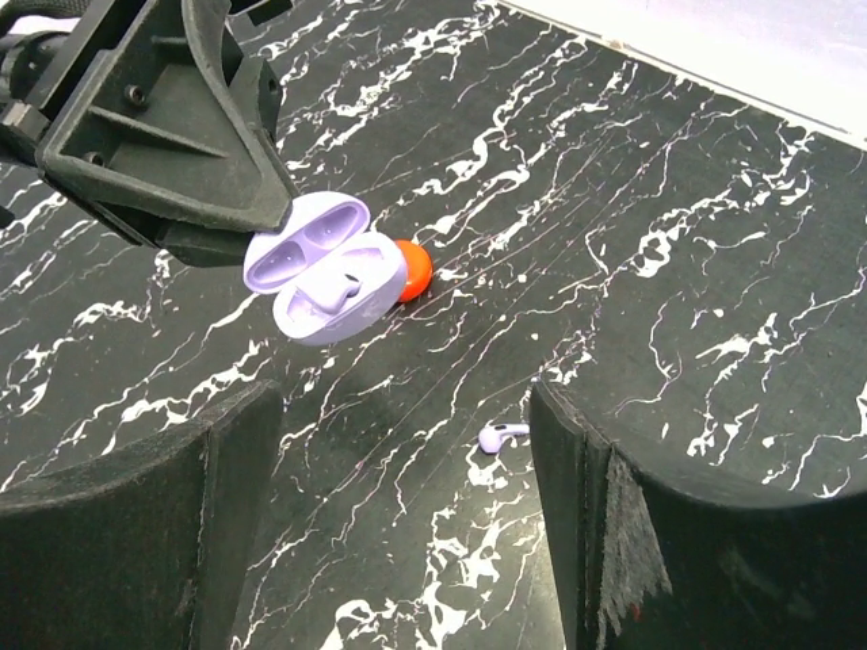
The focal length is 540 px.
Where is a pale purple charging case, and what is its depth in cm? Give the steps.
Pixel: (335, 276)
Edge pixels: (287, 221), (367, 325)
Size in the image = √((367 − 287)² + (325 − 221)²) = 131 px
Real size ≈ 4.6 cm
Distance from the camera = focal length × real size ÷ size in the image = 540 × 4.6 ÷ 131 = 19.0 cm
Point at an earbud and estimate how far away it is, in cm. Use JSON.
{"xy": [492, 436], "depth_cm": 33.3}
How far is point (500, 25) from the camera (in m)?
0.539
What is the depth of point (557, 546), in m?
0.119
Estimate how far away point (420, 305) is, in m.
0.396
